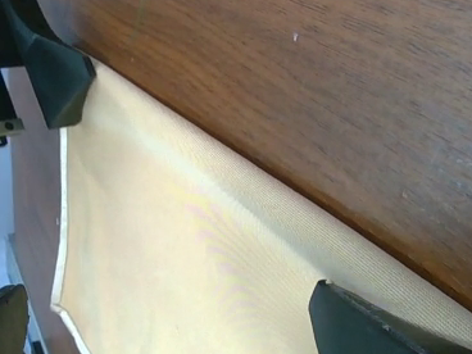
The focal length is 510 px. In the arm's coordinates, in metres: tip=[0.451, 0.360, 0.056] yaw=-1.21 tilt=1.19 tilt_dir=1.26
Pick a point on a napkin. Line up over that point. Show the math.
Napkin: at (241, 340)
Spot straight below the gripper: (284, 271)
Error right in the image ≈ -0.025 m
Error up in the image ≈ -0.037 m
Image right, in the arm's axes = (cos(yaw), sin(yaw)) = (cos(-1.21), sin(-1.21)) = (0.353, -0.936)
Image up, in the arm's axes = (-sin(yaw), cos(yaw)) = (0.936, 0.353)
Move = error right * image right + error up * image up = -0.025 * (0.353, -0.936) + (-0.037) * (0.936, 0.353) = (-0.043, 0.010) m
Goal = tip + move = (0.451, 0.360) + (-0.043, 0.010) = (0.408, 0.370) m
Length of the move = sqrt((-0.043)^2 + 0.010^2) = 0.044 m
Lined up already (within 0.02 m)? 0.044 >= 0.02, so no
